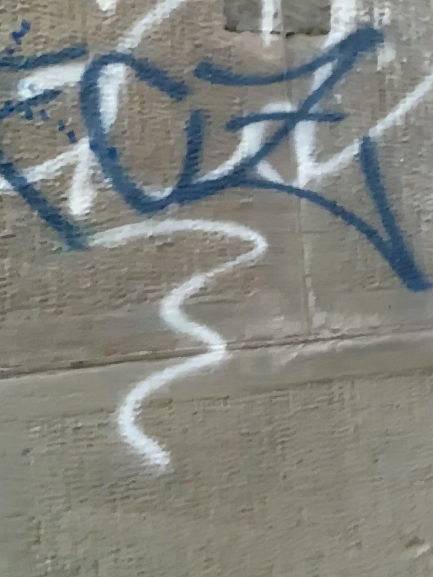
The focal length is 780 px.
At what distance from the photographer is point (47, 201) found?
1107 millimetres

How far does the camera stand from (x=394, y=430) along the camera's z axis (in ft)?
4.15

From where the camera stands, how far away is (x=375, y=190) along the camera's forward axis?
1.26 meters

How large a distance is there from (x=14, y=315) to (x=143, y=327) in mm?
181

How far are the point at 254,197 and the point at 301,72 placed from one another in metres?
0.22

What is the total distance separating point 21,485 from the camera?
109cm

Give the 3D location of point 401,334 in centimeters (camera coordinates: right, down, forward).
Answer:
(30, 7, 127)

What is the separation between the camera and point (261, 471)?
120 cm

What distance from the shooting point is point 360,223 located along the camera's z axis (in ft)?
4.11

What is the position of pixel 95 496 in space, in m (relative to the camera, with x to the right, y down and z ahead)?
(-0.17, 0.29, 1.12)

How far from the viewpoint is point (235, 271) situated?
1.19m

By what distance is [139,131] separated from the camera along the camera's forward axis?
115cm

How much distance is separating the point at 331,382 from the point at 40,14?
2.30ft

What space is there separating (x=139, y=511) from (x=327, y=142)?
2.06ft

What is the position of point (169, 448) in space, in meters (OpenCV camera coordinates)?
(-0.07, 0.23, 1.16)

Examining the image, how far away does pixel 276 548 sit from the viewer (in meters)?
1.20

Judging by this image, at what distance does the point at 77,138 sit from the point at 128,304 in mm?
250
